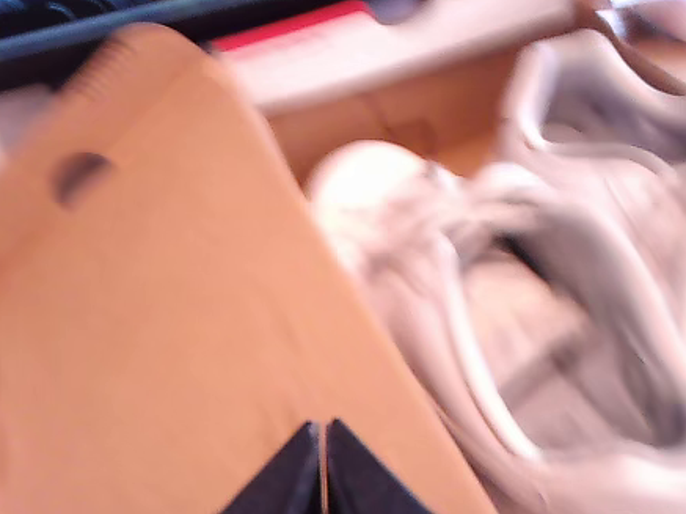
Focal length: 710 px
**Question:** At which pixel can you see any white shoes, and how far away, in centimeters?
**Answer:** (570,374), 28.4 cm

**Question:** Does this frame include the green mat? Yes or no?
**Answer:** No

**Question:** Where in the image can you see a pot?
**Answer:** This image doesn't seem to have a pot in it.

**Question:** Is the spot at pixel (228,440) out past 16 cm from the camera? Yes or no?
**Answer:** Yes

